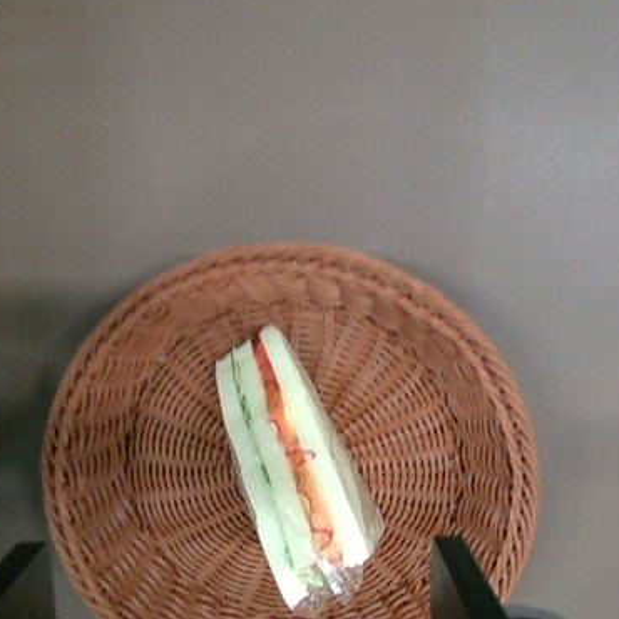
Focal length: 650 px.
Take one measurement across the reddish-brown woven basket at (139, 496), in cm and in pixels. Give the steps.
Actual size ≈ 28.9 cm
Opposite edges: (42, 477), (537, 477)
Size in the image = 537 - 42 = 495 px
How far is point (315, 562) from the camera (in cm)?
30.5
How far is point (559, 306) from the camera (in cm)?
40.8
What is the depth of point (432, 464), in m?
0.415
